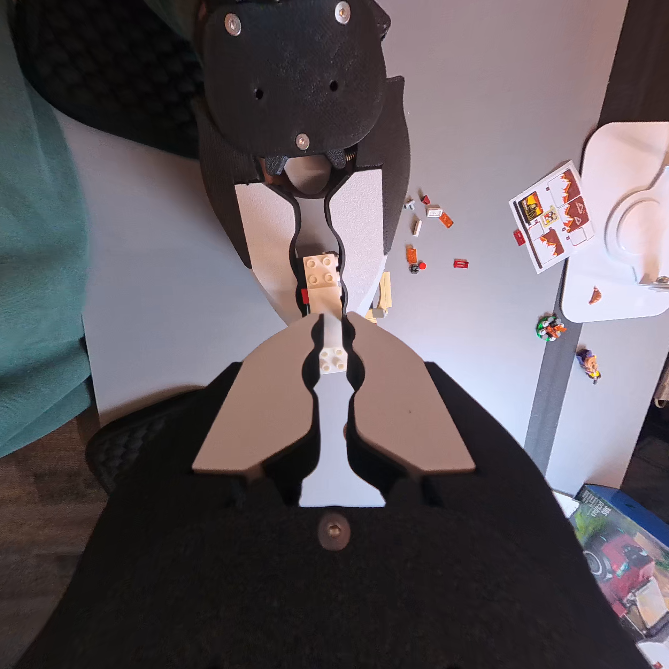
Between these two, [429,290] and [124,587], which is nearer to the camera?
[124,587]

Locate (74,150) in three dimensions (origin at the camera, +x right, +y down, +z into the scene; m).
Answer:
(-0.245, -0.173, 0.264)

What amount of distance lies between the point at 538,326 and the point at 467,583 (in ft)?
1.341

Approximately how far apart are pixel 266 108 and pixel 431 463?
0.141 metres

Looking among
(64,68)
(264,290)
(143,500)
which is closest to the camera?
(143,500)

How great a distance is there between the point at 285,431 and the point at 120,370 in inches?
13.33

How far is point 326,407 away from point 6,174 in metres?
0.348

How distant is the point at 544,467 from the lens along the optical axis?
0.430 m

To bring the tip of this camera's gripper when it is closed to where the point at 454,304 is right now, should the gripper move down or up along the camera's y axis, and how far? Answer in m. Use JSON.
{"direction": "up", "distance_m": 0.029}

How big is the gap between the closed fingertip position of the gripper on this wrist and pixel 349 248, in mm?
38

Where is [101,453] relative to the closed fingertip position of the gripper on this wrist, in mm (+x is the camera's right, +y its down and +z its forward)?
(-266, 144, 177)

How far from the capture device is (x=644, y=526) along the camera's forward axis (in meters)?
0.377

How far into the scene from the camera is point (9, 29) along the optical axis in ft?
0.679

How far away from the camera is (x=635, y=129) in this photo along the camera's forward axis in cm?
31.6

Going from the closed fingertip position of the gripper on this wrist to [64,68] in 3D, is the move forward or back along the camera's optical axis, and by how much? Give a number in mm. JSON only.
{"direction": "forward", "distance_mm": 90}

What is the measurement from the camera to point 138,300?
11.95 inches

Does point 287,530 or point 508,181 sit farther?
point 508,181

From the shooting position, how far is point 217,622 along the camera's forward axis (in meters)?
0.040

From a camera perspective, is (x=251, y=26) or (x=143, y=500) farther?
(x=251, y=26)

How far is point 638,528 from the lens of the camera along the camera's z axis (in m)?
0.375

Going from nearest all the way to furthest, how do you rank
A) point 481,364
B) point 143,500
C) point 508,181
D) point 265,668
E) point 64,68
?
point 265,668
point 143,500
point 64,68
point 508,181
point 481,364

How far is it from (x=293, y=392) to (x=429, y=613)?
55 mm

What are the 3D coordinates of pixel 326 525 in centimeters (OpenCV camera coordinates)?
(-0.1, 3.5, 5.1)

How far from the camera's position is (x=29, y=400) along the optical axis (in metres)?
0.246

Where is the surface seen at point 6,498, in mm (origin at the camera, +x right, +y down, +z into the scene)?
(-1342, 671, 1147)

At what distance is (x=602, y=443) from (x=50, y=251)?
0.718 m

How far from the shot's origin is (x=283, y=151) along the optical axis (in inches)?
4.81
